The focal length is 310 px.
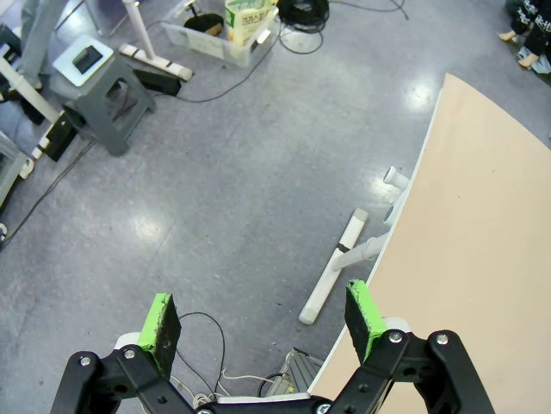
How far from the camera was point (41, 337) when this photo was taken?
3.901 ft

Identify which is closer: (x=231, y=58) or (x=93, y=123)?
(x=93, y=123)

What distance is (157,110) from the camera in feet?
4.876

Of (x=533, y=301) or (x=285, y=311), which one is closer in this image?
(x=533, y=301)

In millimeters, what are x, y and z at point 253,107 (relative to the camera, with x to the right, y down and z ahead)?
(-143, -584, 1496)

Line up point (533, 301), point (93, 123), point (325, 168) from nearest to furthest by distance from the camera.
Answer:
point (533, 301) < point (93, 123) < point (325, 168)

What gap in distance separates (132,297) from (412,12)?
249.6cm

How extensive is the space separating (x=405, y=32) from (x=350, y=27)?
37.9cm

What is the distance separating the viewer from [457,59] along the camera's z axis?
164.7cm

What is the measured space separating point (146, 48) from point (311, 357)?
1.772m

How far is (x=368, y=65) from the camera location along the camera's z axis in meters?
1.585

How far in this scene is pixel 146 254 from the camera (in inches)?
51.79

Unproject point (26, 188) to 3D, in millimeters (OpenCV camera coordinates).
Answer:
(-1476, -199, 1362)

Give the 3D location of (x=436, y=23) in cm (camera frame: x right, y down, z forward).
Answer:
(111.9, -143.4, 172.6)

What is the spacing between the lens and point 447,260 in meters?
0.380

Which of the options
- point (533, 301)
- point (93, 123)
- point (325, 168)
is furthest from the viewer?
point (325, 168)

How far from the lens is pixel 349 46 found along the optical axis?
5.302 feet

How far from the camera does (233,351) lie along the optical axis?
1.234 meters

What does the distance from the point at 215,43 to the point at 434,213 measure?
1.536 m

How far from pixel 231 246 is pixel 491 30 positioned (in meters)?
2.596

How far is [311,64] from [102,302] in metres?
1.633

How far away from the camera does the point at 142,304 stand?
126.5 cm
